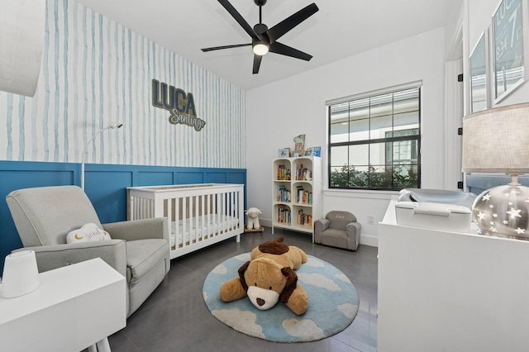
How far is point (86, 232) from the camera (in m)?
1.579
